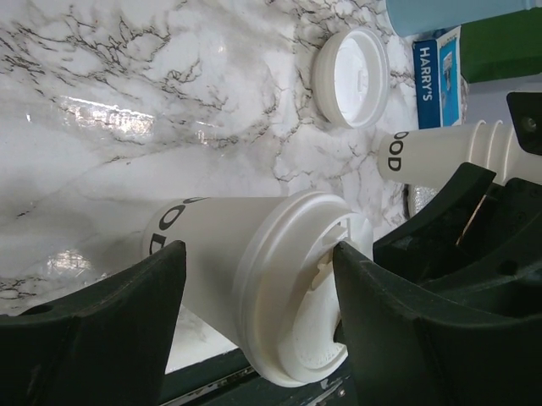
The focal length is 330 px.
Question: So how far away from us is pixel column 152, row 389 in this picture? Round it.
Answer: The estimated depth of pixel column 152, row 389 from the camera is 0.10 metres.

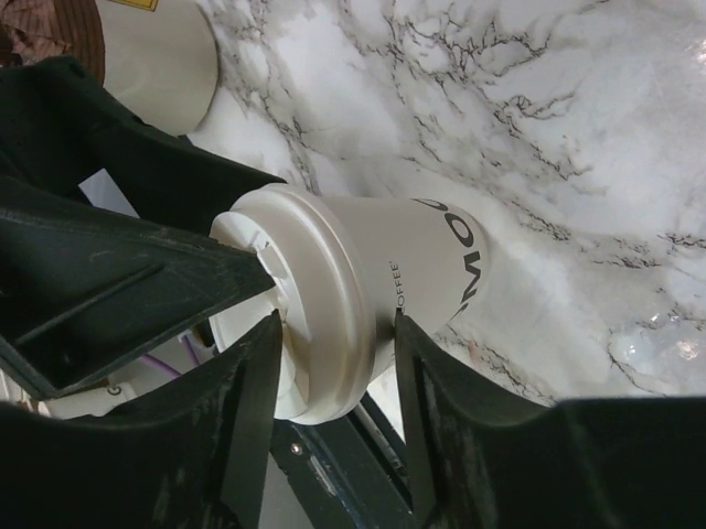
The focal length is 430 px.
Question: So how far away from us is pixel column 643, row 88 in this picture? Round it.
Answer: The estimated depth of pixel column 643, row 88 from the camera is 0.16 metres.

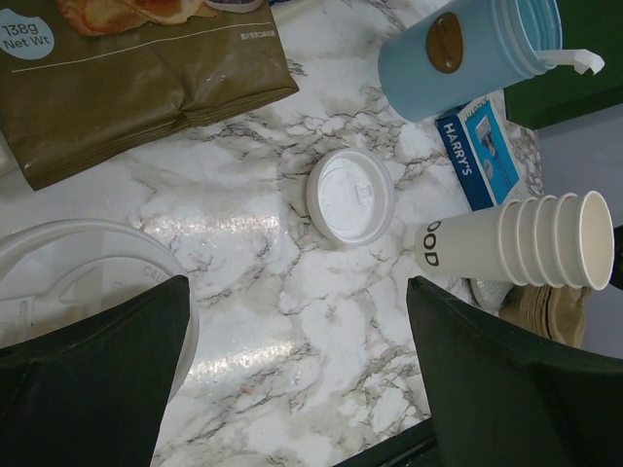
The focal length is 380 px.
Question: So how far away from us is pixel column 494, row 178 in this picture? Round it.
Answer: The estimated depth of pixel column 494, row 178 from the camera is 0.53 metres.

